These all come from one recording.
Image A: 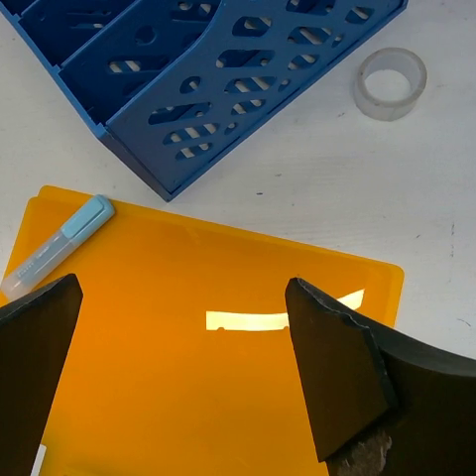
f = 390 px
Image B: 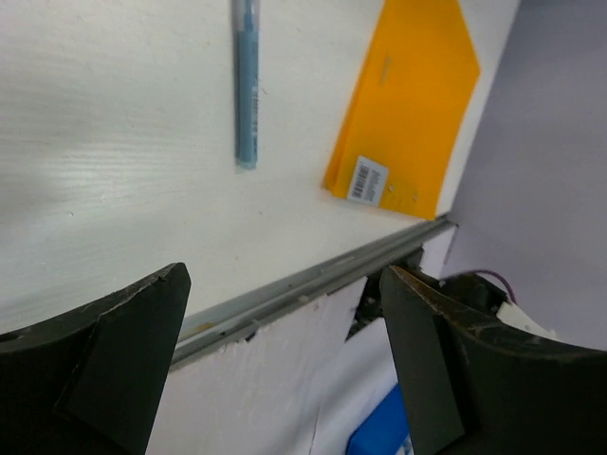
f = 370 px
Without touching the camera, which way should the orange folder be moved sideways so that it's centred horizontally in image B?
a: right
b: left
b
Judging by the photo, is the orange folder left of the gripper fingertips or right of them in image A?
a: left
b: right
a
